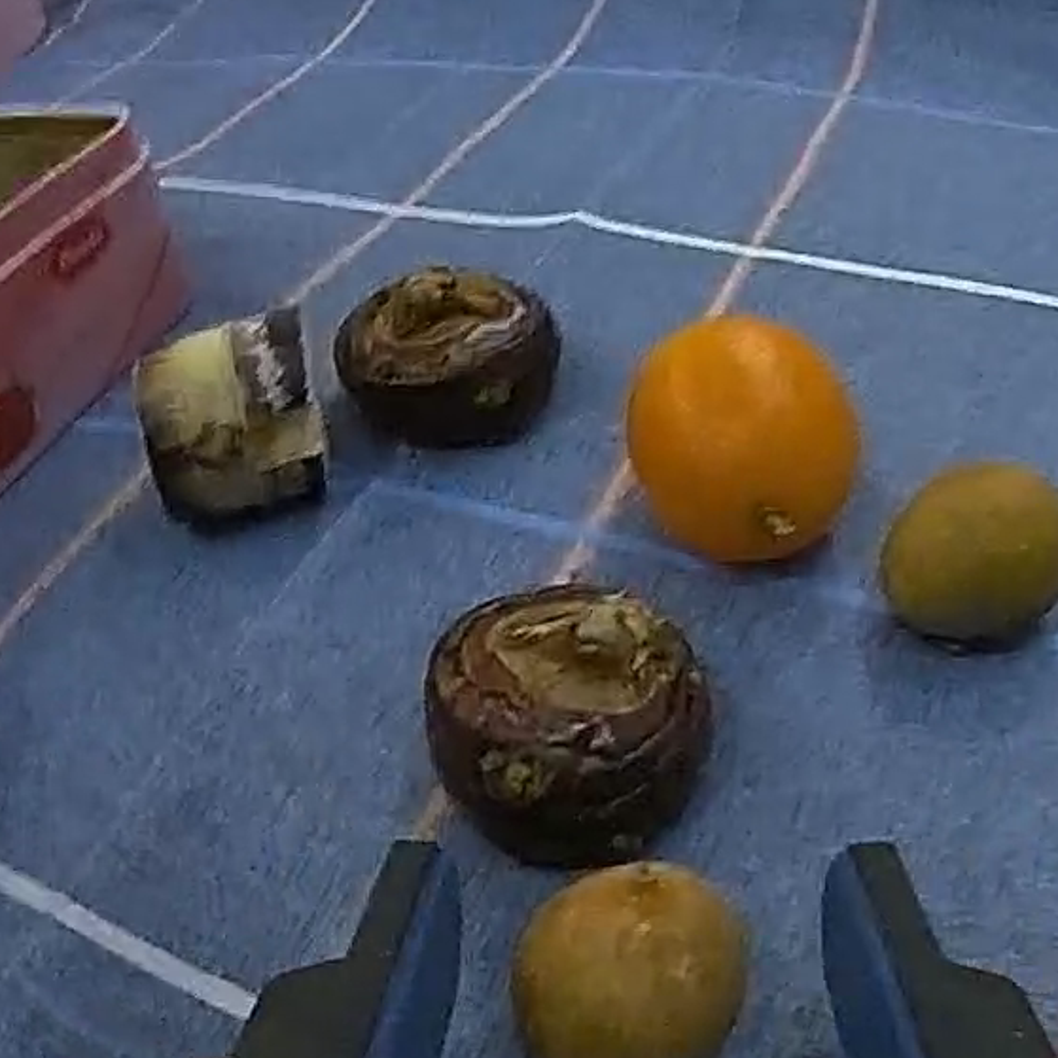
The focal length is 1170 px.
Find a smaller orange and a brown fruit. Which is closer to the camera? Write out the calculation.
Smaller orange: at (739, 409), depth ≈ 16.8 cm
Brown fruit: at (634, 956), depth ≈ 11.5 cm
Compare the depths: 11.5 < 16.8
Closer to the camera: brown fruit
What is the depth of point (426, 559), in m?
0.187
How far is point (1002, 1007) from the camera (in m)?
0.086
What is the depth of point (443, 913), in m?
0.110
